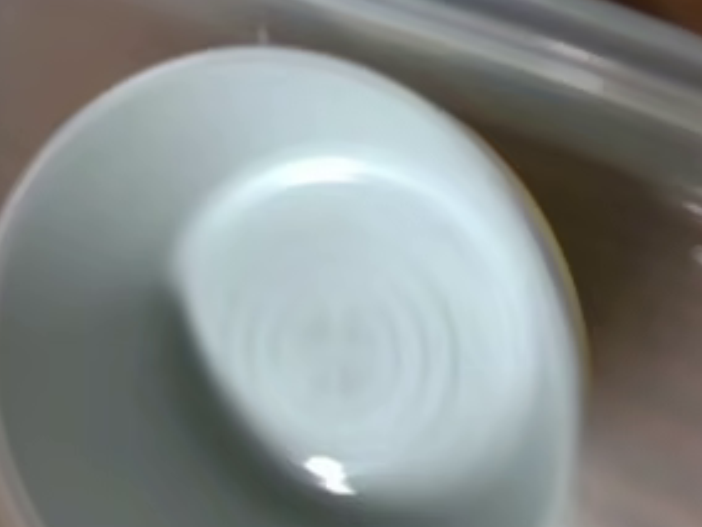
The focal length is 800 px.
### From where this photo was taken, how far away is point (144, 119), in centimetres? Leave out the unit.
17.7

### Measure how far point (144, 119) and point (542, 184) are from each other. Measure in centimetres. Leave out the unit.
9.1

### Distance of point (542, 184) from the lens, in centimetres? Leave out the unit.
19.2

